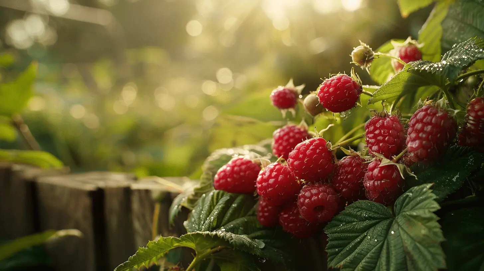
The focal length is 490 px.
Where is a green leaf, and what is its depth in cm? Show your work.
Pixel: (218, 210)
Edges: (183, 223), (253, 199)
Size in pixels = √((253 - 183)² + (223 - 199)²) = 74 px
True size ≈ 3.3 cm
Distance from the camera = focal length × true size / size in pixels = 490 × 3.3 / 74 = 21.9 cm
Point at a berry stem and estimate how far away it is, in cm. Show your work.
Pixel: (347, 141)
Edges: (331, 148), (364, 134)
Size in pixels = √((364 - 331)² + (148 - 134)²) = 36 px
True size ≈ 1.4 cm
Distance from the camera = focal length × true size / size in pixels = 490 × 1.4 / 36 = 19.1 cm
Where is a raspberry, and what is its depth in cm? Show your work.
Pixel: (429, 133)
Edges: (415, 161), (442, 109)
Size in pixels = √((442 - 415)² + (161 - 109)²) = 59 px
True size ≈ 2.0 cm
Distance from the camera = focal length × true size / size in pixels = 490 × 2.0 / 59 = 16.6 cm
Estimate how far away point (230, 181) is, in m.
0.215
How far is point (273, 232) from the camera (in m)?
0.209
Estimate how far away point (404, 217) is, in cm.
16.5
